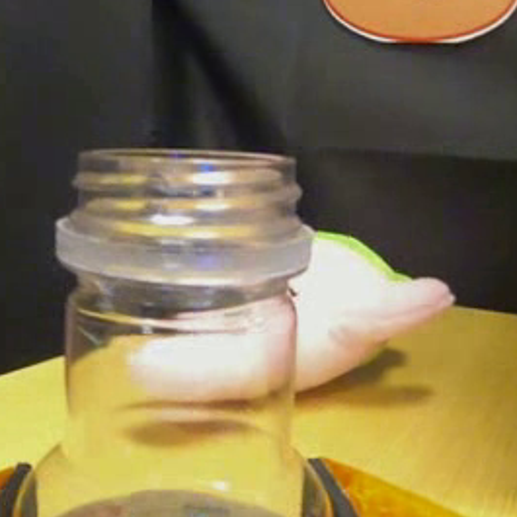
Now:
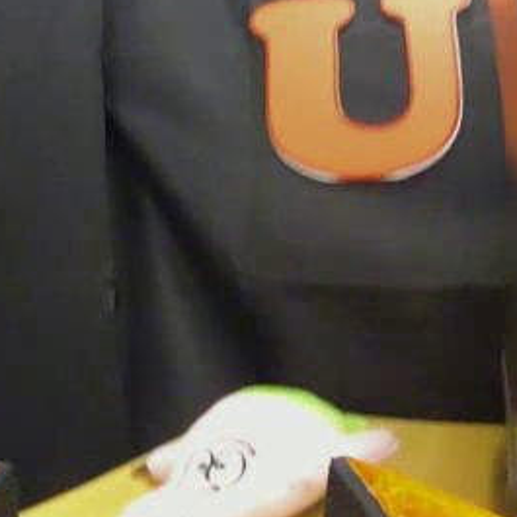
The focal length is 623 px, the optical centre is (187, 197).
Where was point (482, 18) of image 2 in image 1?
out of view
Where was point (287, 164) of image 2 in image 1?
[341, 25]
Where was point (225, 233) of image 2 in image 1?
[272, 98]
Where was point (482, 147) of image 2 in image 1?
out of view
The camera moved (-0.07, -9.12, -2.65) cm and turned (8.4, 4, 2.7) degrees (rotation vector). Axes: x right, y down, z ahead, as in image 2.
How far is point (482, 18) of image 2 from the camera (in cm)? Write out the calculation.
Match in image 1: out of view, so can't triangulate
Depth by eye ≈ 72.8 cm
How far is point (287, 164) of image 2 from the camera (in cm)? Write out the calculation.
Match in image 1: (341, 25)
Lens distortion: too large to triangulate
Depth by eye ≈ 85.1 cm
